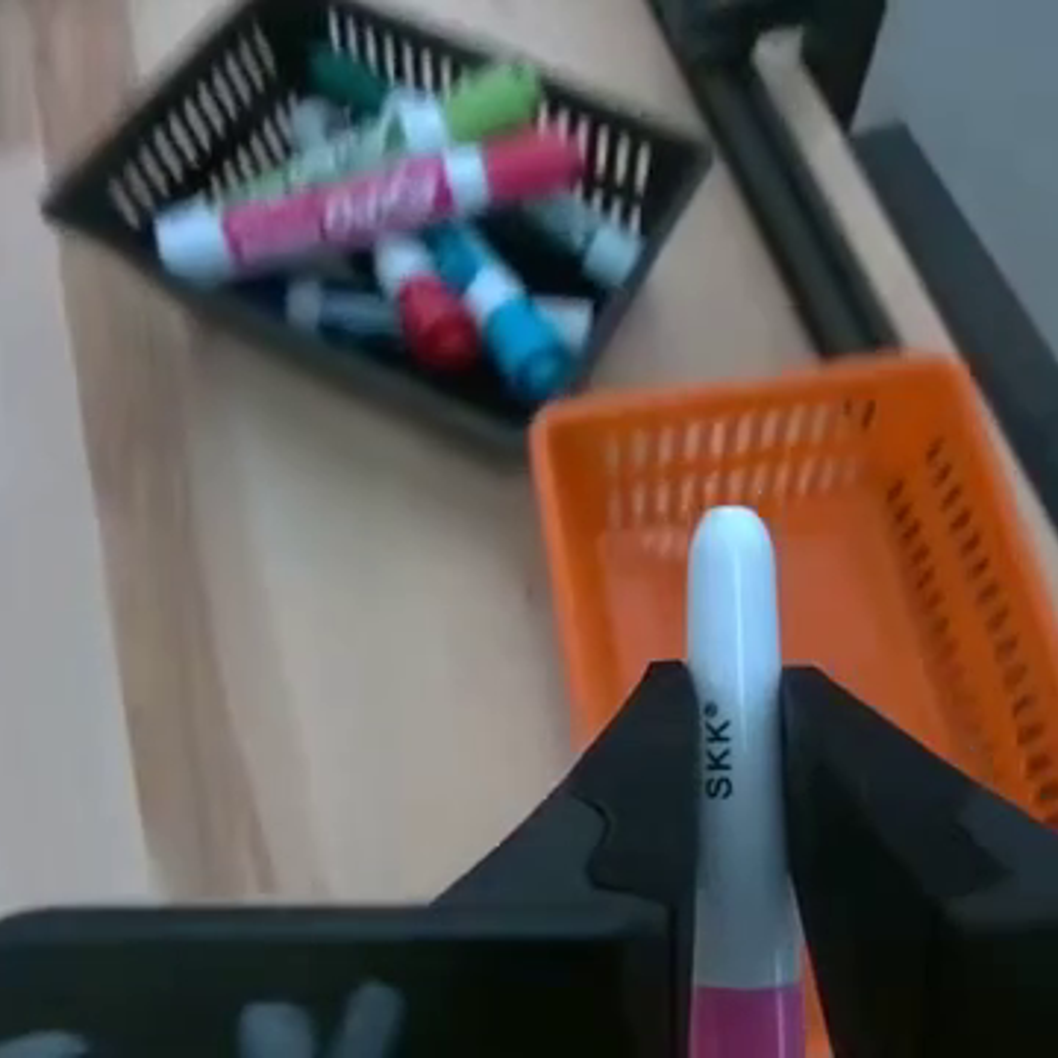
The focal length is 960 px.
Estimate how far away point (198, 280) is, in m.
0.27
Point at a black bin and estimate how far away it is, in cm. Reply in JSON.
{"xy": [201, 136], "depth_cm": 28.7}
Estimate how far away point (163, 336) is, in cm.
30.3
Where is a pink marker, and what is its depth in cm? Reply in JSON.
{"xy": [224, 239], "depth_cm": 26.2}
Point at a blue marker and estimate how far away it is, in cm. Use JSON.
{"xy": [527, 348], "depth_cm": 25.5}
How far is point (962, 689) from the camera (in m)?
0.26
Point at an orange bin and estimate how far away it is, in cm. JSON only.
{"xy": [839, 445], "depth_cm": 26.8}
